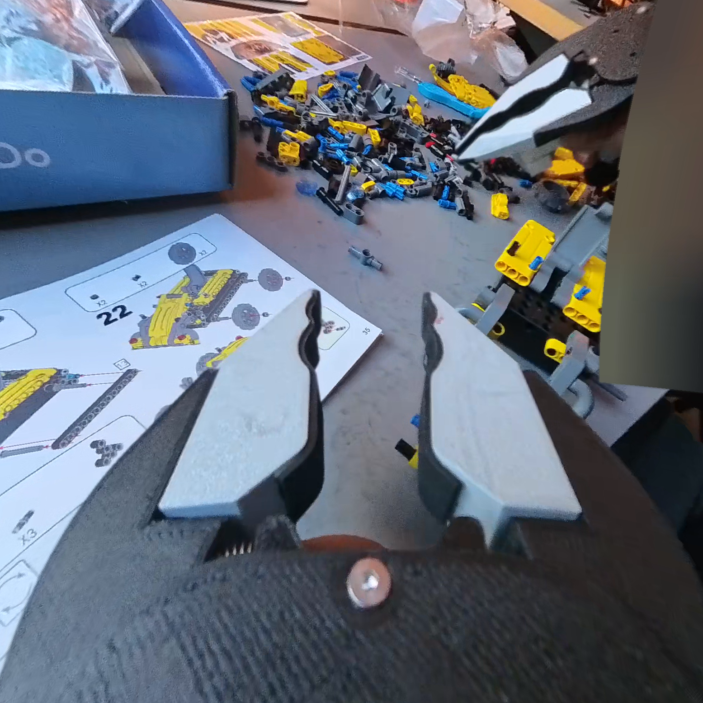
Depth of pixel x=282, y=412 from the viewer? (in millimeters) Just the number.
83

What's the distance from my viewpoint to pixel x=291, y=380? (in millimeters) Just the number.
92

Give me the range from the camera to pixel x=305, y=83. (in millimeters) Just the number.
334

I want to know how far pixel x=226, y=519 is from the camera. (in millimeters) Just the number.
65

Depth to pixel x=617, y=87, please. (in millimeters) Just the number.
230

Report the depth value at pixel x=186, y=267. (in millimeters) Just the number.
197

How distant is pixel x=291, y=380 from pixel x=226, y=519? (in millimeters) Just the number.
35

